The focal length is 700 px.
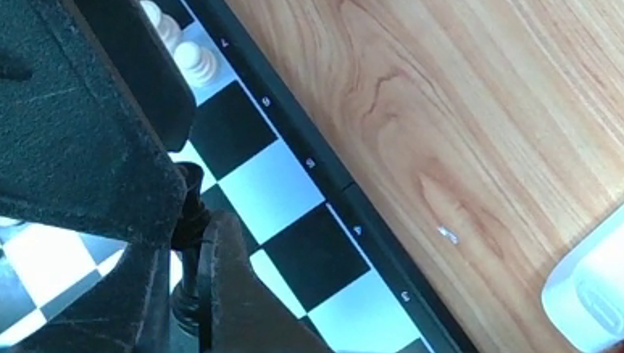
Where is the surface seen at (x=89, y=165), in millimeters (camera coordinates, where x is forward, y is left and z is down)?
(112, 37, -2)

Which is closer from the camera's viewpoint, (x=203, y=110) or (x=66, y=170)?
(x=66, y=170)

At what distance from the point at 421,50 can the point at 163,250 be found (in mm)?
213

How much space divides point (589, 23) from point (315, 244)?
0.484 feet

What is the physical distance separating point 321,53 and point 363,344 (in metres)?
0.124

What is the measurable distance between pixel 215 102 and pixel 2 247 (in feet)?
0.371

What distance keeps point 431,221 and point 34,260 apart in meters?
0.170

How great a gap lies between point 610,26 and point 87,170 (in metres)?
0.257

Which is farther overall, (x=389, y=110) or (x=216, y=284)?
(x=389, y=110)

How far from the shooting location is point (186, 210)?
13.2cm

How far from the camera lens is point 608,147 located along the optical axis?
300mm

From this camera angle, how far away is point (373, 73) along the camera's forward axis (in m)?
0.306

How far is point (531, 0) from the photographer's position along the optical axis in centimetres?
30.5

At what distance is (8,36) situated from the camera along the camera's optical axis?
10.0cm

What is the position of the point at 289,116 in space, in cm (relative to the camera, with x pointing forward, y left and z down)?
(29.0, 1.0, -2.5)

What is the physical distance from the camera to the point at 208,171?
11.40 inches

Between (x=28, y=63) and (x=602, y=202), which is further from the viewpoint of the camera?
(x=602, y=202)

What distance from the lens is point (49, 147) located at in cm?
10.9

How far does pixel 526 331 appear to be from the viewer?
0.973ft

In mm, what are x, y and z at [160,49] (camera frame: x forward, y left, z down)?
(136, 31, -26)

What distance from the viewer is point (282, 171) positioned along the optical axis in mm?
288
